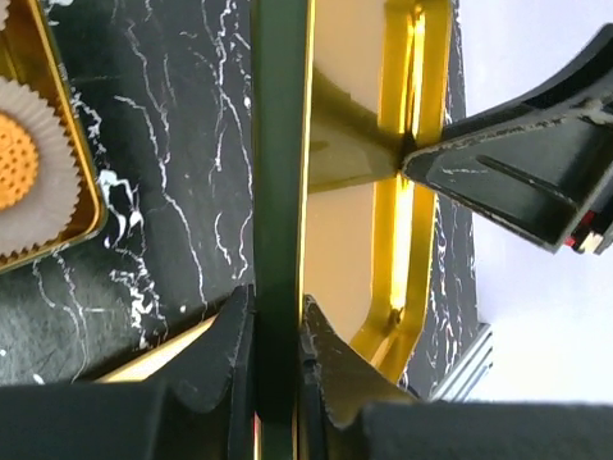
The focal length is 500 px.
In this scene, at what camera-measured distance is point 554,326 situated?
2.642ft

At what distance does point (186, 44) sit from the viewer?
335 millimetres

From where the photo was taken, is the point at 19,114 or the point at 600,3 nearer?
the point at 19,114

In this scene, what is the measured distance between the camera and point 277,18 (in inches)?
4.12

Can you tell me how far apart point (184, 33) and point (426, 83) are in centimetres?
17.4

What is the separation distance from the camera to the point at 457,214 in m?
0.724

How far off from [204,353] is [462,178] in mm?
181

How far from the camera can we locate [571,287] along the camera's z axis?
770 mm

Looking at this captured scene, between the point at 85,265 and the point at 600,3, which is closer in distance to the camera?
the point at 85,265

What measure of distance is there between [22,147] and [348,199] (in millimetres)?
162

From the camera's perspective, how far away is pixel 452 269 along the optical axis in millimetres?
724

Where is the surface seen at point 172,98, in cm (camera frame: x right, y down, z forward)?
(-9.0, -8.8, 32.9)

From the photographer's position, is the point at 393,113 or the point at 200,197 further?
the point at 200,197

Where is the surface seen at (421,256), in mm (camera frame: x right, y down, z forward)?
(63, 15, 276)

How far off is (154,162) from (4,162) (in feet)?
0.328

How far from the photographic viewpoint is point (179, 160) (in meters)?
0.336

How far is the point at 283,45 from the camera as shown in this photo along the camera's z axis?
0.105 meters

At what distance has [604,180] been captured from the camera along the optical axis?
8.53 inches

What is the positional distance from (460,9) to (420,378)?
50.9cm

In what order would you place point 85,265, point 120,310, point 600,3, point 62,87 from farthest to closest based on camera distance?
1. point 600,3
2. point 120,310
3. point 85,265
4. point 62,87

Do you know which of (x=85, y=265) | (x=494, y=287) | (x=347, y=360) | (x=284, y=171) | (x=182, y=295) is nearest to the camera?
(x=347, y=360)

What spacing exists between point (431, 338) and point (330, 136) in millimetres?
552

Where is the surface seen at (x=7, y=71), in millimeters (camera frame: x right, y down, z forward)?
(-143, -76, 232)
